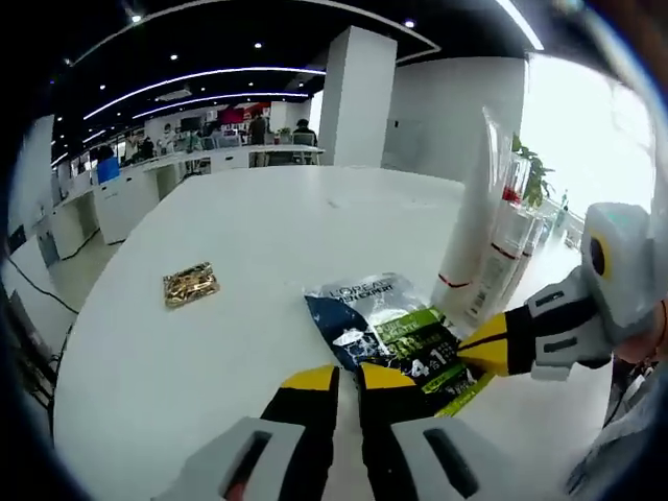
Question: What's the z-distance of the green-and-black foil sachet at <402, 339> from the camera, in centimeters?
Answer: 16.6

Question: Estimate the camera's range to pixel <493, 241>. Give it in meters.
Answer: 0.157

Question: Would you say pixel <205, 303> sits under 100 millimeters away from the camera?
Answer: no

